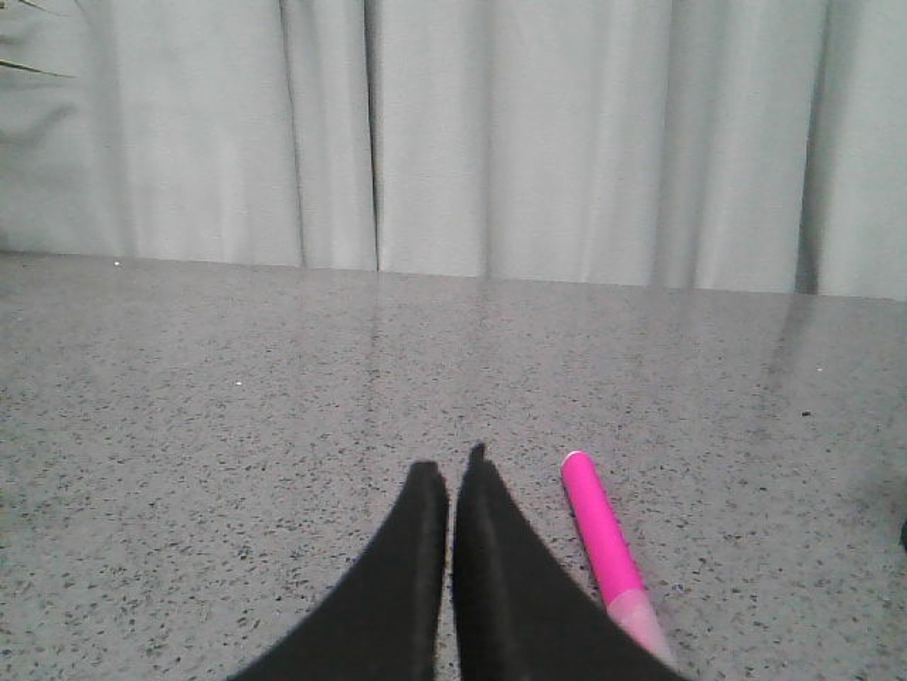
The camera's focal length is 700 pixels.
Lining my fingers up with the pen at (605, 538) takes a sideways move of 6.0 centimeters to the right.
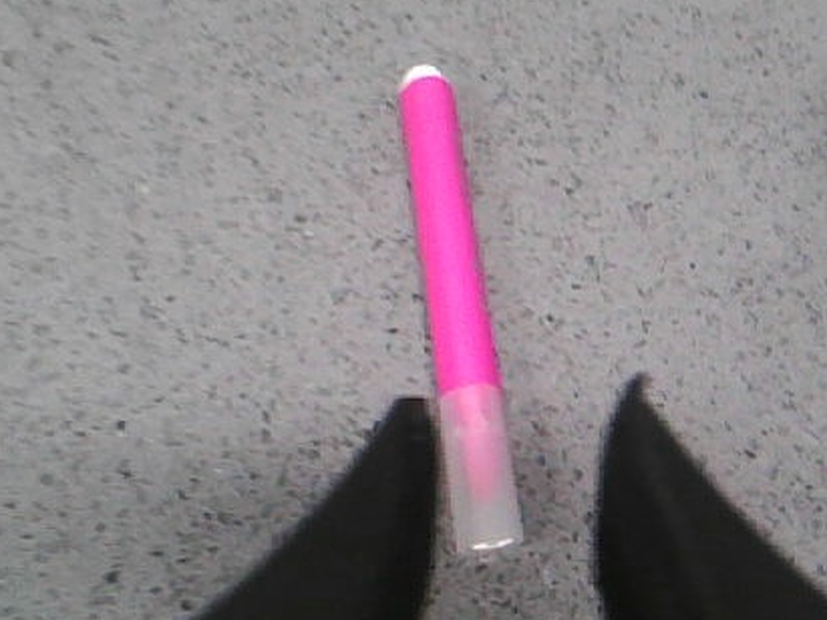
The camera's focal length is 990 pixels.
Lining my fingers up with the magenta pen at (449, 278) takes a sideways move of 1.7 centimeters to the left.
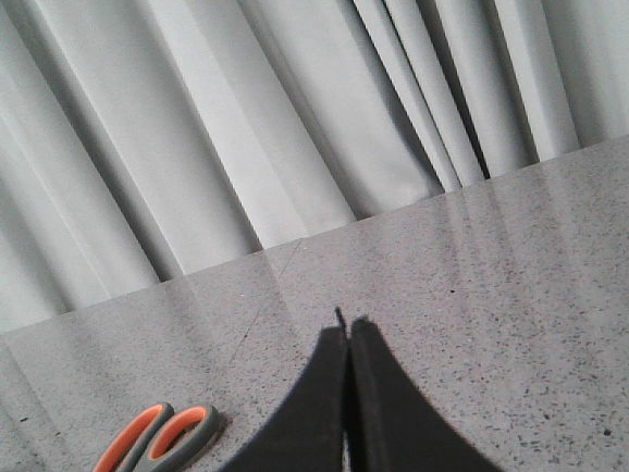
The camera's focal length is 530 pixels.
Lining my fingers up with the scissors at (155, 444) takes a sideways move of 11.9 centimeters to the left.
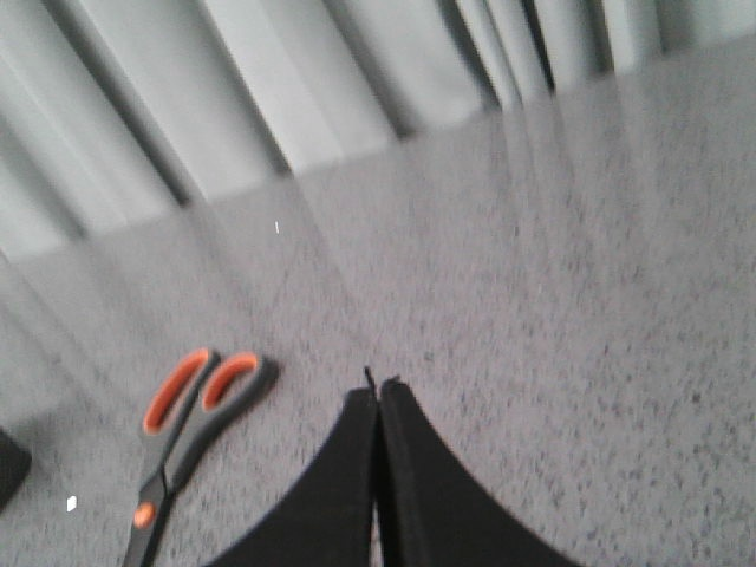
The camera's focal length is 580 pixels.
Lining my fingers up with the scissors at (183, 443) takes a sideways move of 10.5 centimeters to the left.
